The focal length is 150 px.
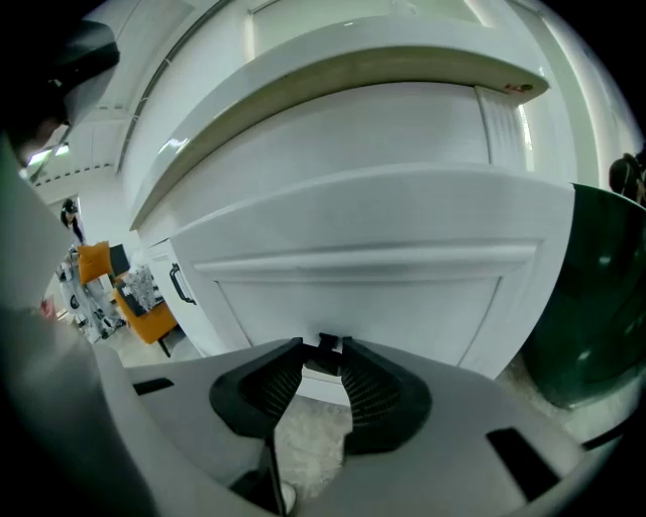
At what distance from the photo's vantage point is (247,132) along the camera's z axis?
0.441ft

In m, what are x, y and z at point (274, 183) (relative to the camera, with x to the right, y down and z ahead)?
(-0.055, -0.083, 0.153)

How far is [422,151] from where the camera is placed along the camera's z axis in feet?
0.366

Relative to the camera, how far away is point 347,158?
0.405 feet

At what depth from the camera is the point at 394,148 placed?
0.350 ft

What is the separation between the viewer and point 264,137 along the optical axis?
134mm

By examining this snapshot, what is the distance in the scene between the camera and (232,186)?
169 mm

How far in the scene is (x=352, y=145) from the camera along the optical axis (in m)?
0.117

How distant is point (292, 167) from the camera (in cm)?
14.1

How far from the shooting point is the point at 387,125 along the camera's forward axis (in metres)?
0.101

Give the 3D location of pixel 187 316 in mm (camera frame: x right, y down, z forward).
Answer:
(-512, 218, 436)
